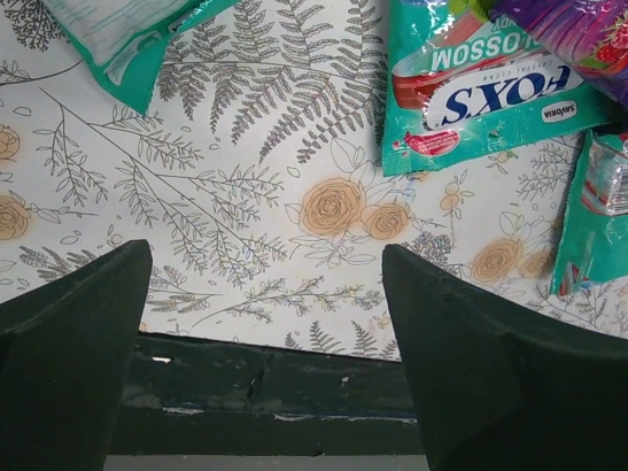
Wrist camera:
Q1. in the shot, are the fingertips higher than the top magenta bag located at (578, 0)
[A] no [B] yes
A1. [A] no

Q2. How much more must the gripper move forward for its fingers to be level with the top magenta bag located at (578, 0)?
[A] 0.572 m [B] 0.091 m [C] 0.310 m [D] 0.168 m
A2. [B] 0.091 m

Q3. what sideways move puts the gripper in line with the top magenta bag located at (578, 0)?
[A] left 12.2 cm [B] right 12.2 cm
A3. [B] right 12.2 cm

